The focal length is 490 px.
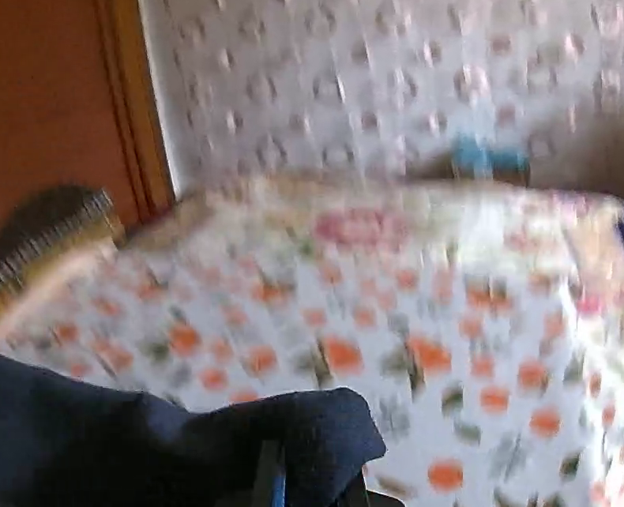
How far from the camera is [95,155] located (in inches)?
52.00

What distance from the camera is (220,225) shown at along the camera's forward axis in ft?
4.367

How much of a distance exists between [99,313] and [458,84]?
187.8 centimetres

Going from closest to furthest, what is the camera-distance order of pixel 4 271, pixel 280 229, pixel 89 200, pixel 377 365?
1. pixel 377 365
2. pixel 4 271
3. pixel 89 200
4. pixel 280 229

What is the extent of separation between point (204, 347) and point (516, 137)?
1.927m

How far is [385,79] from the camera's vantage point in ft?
6.706

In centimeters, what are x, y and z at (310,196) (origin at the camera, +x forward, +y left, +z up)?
(149.3, 0.3, 17.3)

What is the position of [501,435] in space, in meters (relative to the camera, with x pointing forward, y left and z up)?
(0.276, -0.119, -0.109)

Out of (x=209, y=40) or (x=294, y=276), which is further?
(x=209, y=40)

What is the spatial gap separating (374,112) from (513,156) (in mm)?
622

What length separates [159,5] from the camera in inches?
85.35

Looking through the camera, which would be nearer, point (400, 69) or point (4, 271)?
point (4, 271)

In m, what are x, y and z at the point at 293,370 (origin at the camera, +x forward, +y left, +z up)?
(0.359, 0.014, -0.086)

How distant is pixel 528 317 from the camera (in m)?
0.380

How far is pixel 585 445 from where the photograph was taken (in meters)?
0.257

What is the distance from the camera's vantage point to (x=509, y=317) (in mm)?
383

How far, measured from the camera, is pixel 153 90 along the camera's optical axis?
2.372 meters

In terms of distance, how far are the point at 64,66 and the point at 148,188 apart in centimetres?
52.2

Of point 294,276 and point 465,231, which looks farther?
point 465,231

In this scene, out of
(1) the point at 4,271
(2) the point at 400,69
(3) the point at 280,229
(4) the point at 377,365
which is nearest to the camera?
(4) the point at 377,365

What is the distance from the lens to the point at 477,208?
1.305m

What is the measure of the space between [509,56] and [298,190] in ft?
3.649

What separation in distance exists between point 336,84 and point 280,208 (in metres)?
0.955
